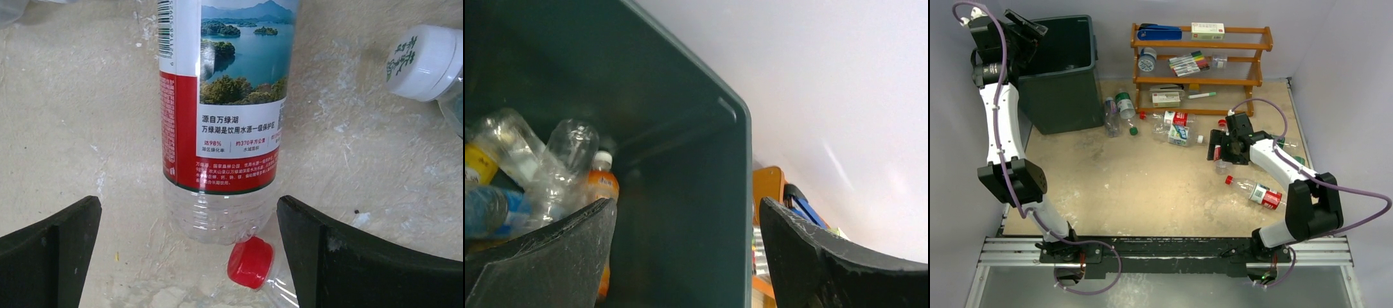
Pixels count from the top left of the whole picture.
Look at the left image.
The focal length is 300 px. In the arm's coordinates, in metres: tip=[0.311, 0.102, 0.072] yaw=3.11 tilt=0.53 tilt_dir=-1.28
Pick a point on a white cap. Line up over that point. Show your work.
White cap: at (425, 62)
Going straight down, the gripper lands at: (188, 201)
Error right in the picture ≈ 0.097 m
Error up in the picture ≈ 0.066 m
Picture right, in the arm's axes = (cos(yaw), sin(yaw)) = (cos(3.11), sin(3.11)) = (-1.000, 0.032)
Picture up, in the arm's axes = (-sin(yaw), cos(yaw)) = (-0.032, -1.000)
Move = error right × picture right + error up × picture up = 0.097 × (-1.000, 0.032) + 0.066 × (-0.032, -1.000) = (-0.099, -0.063) m
Goal = tip + move = (0.311, 0.102) + (-0.099, -0.063) = (0.212, 0.039) m
Distance to move = √((-0.099)² + (-0.063)²) = 0.117 m
Lined up to begin with (within 0.02 m)? 0.117 ≥ 0.02, so no
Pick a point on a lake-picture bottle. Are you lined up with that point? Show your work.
Lake-picture bottle: at (225, 104)
Going straight down, the gripper lands at: (188, 201)
Error right in the picture ≈ 0.017 m
Error up in the picture ≈ 0.050 m
Picture right, in the arm's axes = (cos(yaw), sin(yaw)) = (cos(3.11), sin(3.11)) = (-1.000, 0.032)
Picture up, in the arm's axes = (-sin(yaw), cos(yaw)) = (-0.032, -1.000)
Move = error right × picture right + error up × picture up = 0.017 × (-1.000, 0.032) + 0.050 × (-0.032, -1.000) = (-0.019, -0.049) m
Goal = tip + move = (0.311, 0.102) + (-0.019, -0.049) = (0.292, 0.053) m
Distance to move = √((-0.019)² + (-0.049)²) = 0.053 m
Lined up (within 0.02 m)? 0.053 ≥ 0.02, so no
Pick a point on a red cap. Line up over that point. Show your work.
Red cap: at (249, 264)
Going straight down, the gripper lands at: (188, 201)
Error right in the picture ≈ 0.035 m
Error up in the picture ≈ -0.050 m
Picture right, in the arm's axes = (cos(yaw), sin(yaw)) = (cos(3.11), sin(3.11)) = (-1.000, 0.032)
Picture up, in the arm's axes = (-sin(yaw), cos(yaw)) = (-0.032, -1.000)
Move = error right × picture right + error up × picture up = 0.035 × (-1.000, 0.032) + (-0.050) × (-0.032, -1.000) = (-0.033, 0.051) m
Goal = tip + move = (0.311, 0.102) + (-0.033, 0.051) = (0.278, 0.153) m
Distance to move = √((-0.033)² + 0.051²) = 0.061 m
Lined up to begin with (within 0.02 m)? 0.061 ≥ 0.02, so no
